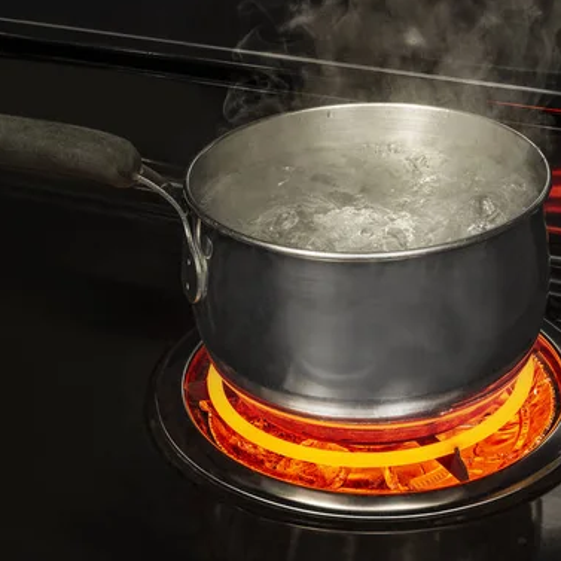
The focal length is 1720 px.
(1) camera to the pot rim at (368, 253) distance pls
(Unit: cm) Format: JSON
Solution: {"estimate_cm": 72.4}
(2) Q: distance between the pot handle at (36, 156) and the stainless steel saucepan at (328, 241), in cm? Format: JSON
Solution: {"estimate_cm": 14.9}
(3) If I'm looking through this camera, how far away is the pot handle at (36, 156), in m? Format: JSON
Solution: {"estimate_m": 0.839}
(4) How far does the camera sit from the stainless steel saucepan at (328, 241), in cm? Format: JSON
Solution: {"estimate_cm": 81.7}
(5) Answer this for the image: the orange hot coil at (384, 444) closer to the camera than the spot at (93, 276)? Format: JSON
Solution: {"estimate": true}
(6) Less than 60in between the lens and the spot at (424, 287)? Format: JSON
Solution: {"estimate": true}
